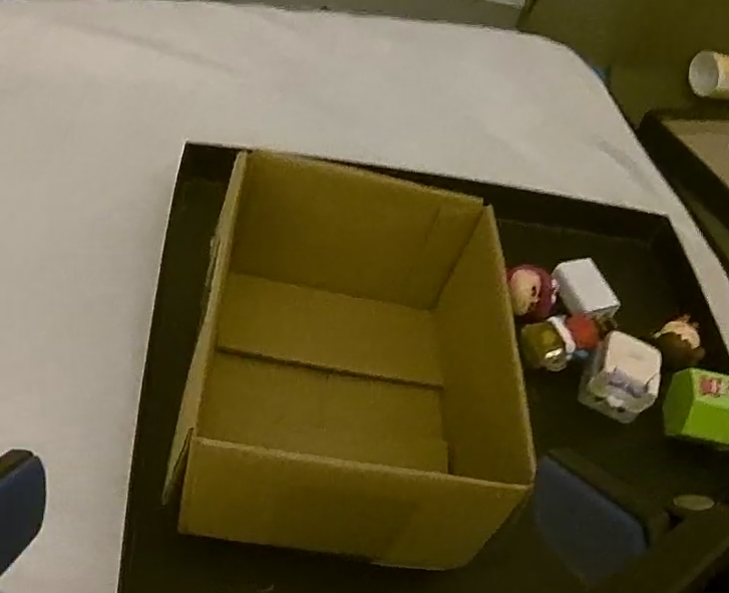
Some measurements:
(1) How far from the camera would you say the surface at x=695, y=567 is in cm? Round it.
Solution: roughly 8 cm
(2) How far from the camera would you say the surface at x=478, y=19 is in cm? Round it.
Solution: roughly 184 cm
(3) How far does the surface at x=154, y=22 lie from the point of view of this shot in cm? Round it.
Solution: roughly 69 cm
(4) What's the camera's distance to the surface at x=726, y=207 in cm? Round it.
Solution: roughly 73 cm
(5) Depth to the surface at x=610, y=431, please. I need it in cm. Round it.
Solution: roughly 49 cm
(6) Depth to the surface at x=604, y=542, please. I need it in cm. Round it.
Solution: roughly 11 cm
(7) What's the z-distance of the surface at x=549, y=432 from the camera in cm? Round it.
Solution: roughly 48 cm
